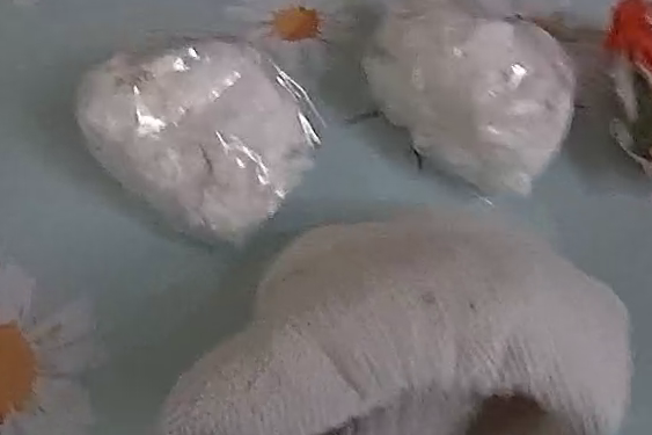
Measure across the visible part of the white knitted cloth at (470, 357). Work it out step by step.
True size: about 8.1 cm
Edge pixels: (191, 368), (628, 351)
Apparent size = sqrt((628 - 191)^2 + (368 - 351)^2) = 437 px
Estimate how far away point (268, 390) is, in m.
0.117
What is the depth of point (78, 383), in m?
0.162
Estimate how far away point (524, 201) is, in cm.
19.9
